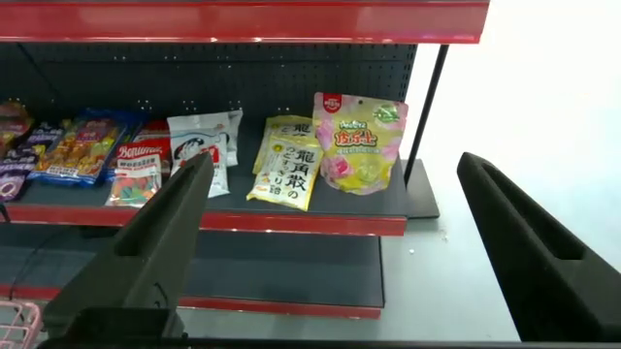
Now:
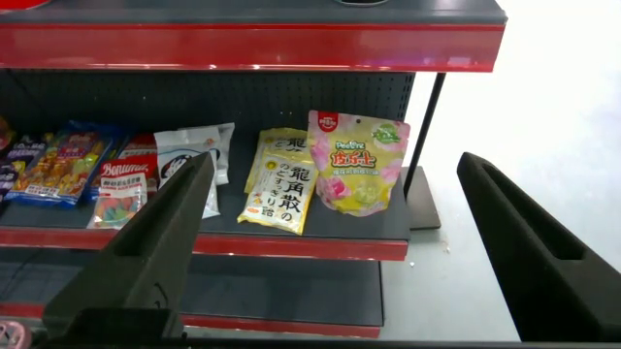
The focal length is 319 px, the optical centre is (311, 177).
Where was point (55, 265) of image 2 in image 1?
[68, 249]
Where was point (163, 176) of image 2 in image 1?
[176, 158]
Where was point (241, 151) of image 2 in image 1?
[248, 136]
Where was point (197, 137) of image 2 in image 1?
[208, 122]
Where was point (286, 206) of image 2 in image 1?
[292, 185]
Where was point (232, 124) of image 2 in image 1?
[240, 111]
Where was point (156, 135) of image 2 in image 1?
[169, 119]
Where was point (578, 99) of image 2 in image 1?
[574, 95]
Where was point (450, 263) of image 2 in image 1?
[448, 249]
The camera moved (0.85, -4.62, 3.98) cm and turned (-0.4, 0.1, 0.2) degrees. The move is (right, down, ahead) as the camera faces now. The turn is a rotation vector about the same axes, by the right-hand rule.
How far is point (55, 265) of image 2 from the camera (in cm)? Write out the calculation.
Same point in image 1: (68, 249)
Lens distortion: small
Without the rotation = (68, 249) rotated by (0.4, -0.1, -0.2) degrees = (68, 248)
Disparity in y = 248 - 265 = -17 px
Pixels from centre = 248 - 177 = 71 px
Depth = (focal length · move down - pixels from centre · move ahead) / disparity = (319 · (-4.62) - 71 · 3.98) / (-17) = (-1473.78 - 282.58) / (-17) = -1756.36 / (-17) = 103.3 cm
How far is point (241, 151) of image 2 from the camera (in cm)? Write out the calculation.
Same point in image 1: (248, 136)
Lens distortion: small
Without the rotation = (248, 136) rotated by (0.4, -0.1, -0.2) degrees = (247, 134)
Disparity in y = 134 - 151 = -17 px
Pixels from centre = 134 - 177 = -43 px
Depth = (focal length · move down - pixels from centre · move ahead) / disparity = (319 · (-4.62) - (-43) · 3.98) / (-17) = (-1473.78 - (-171.14)) / (-17) = -1302.64 / (-17) = 76.6 cm
